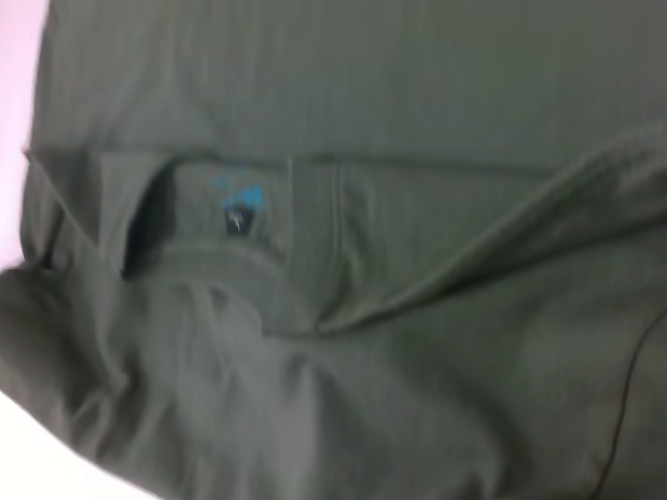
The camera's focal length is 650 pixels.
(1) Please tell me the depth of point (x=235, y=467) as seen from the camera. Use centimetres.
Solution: Depth: 33.0cm.
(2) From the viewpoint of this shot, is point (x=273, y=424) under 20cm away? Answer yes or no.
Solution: No.
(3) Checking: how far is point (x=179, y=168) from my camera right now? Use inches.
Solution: About 15.7in from the camera.
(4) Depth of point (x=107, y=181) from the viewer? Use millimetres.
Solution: Approximately 453mm.
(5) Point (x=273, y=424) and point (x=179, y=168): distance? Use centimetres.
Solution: 17.1cm or so.
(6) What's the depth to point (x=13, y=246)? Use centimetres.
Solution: Somewhere near 57.4cm.
